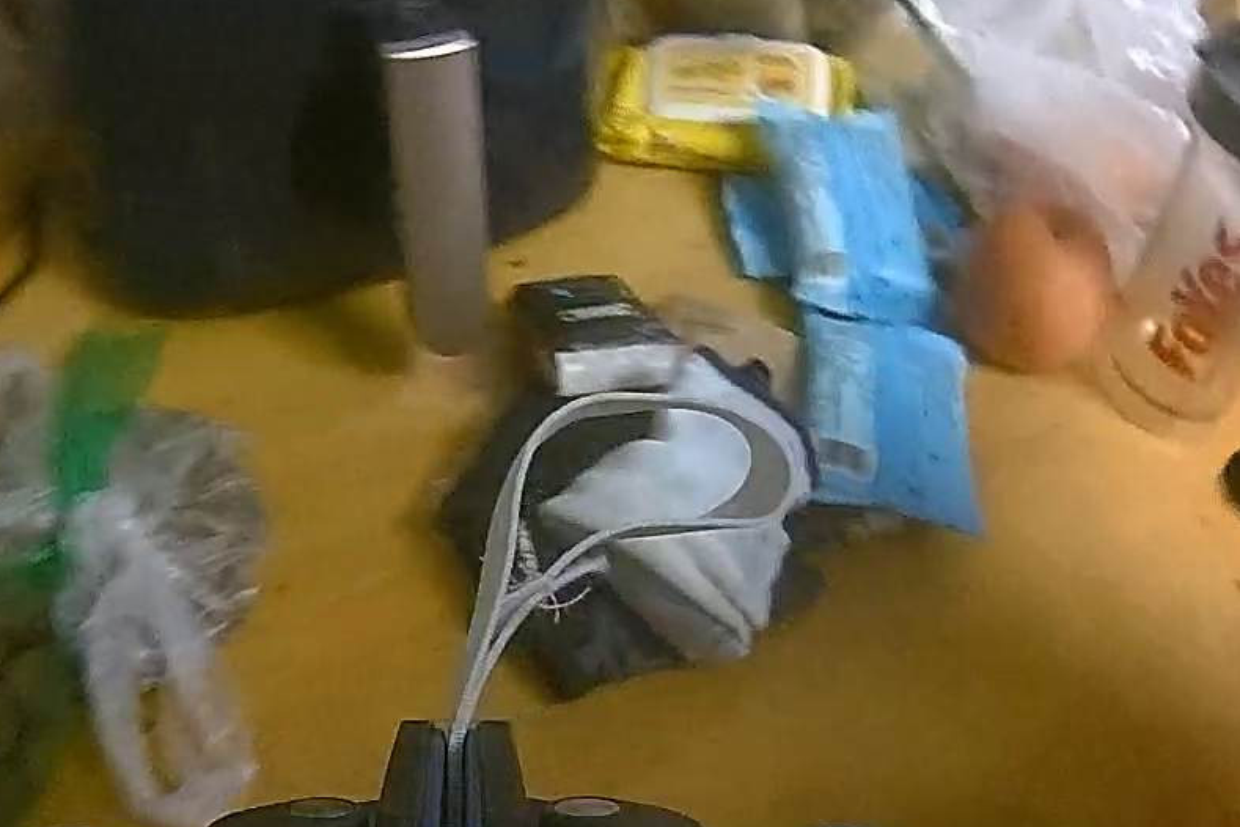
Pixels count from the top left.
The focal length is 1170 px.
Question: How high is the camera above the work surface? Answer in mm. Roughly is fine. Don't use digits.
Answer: three hundred thirty-six millimetres

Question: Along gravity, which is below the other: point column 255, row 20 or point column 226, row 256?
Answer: point column 226, row 256

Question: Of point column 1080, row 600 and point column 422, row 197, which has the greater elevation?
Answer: point column 422, row 197

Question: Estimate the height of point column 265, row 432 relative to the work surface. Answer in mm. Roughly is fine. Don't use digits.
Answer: zero millimetres

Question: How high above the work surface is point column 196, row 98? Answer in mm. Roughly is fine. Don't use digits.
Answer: one hundred fourteen millimetres

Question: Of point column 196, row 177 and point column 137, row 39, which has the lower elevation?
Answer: point column 196, row 177

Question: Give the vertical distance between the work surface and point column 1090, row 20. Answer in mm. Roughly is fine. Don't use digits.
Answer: ninety-nine millimetres

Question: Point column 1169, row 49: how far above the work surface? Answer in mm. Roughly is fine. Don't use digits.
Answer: ninety-six millimetres

